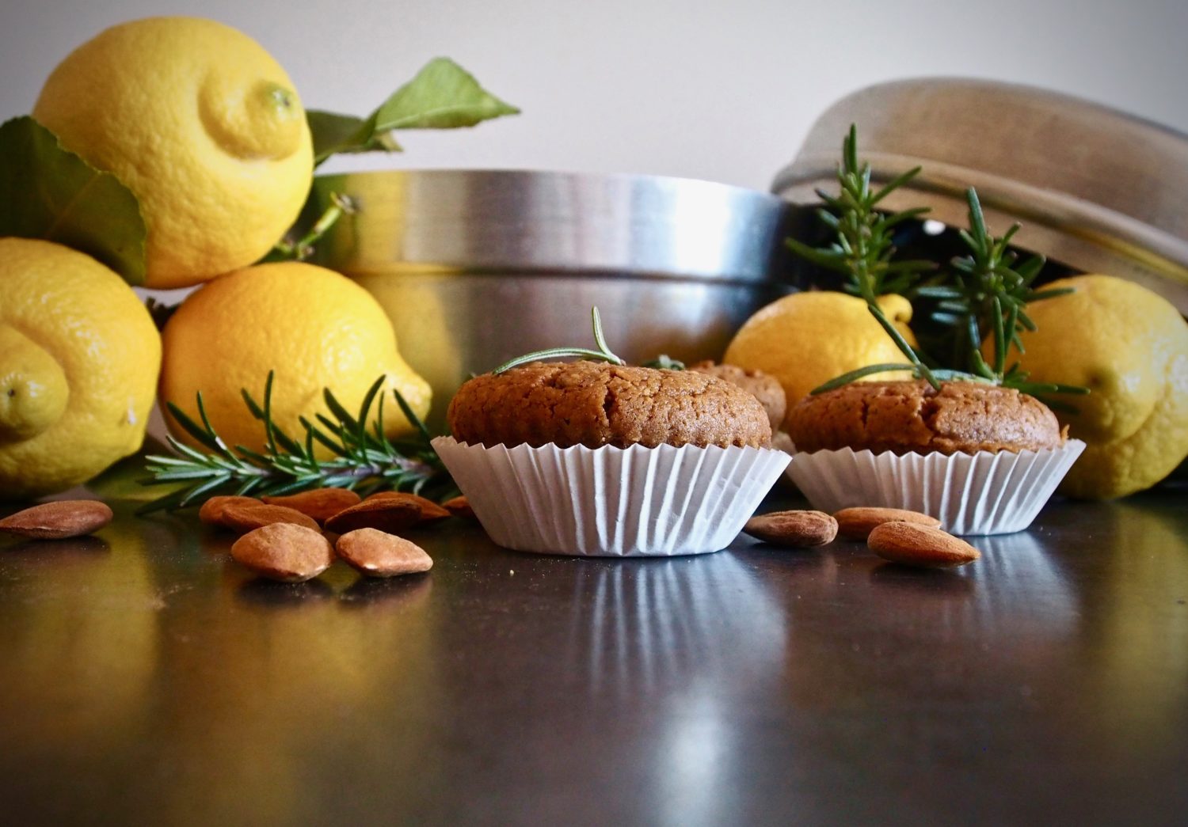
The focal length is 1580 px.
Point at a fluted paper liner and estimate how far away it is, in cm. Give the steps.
Pixel: (612, 494)
Opposite edges: (458, 487), (762, 497)
Span in the image = sqrt((762 - 458)^2 + (497 - 487)^2) = 304 px
True span ≈ 6.5 cm
Depth = focal length * true span / span in the image = 1580 * 6.5 / 304 = 33.8 cm
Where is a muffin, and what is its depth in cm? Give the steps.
Pixel: (608, 458)
Opposite edges: (434, 444), (783, 468)
Span in the image = sqrt((783 - 434)^2 + (468 - 444)^2) = 350 px
True span ≈ 7.5 cm
Depth = focal length * true span / span in the image = 1580 * 7.5 / 350 = 33.9 cm
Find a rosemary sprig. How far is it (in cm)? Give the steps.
Pixel: (299, 457)
Opposite edges: (147, 464), (432, 447)
Span in the image = sqrt((432 - 147)^2 + (464 - 447)^2) = 286 px
True span ≈ 7.3 cm
Depth = focal length * true span / span in the image = 1580 * 7.3 / 286 = 40.3 cm
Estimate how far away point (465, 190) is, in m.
0.45
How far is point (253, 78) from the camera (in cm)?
41.3
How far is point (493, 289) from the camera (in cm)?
45.1
